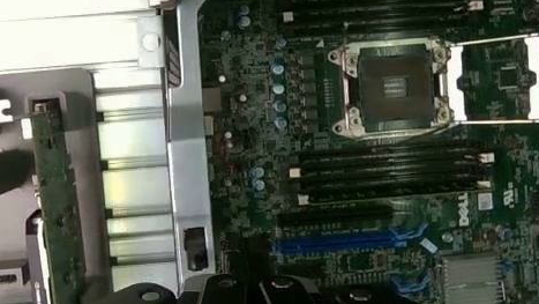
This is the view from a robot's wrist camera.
- Is the width of the CPU socket at x=394, y=78 above 18 centimeters? Reply YES or NO.
- NO
- Length of the straight line joining the motherboard at x=388, y=110 and the CPU socket at x=394, y=78 in cm?
- 2.6 centimeters
- The motherboard at x=388, y=110 is how far from the camera in cm?
- 35.4 centimeters
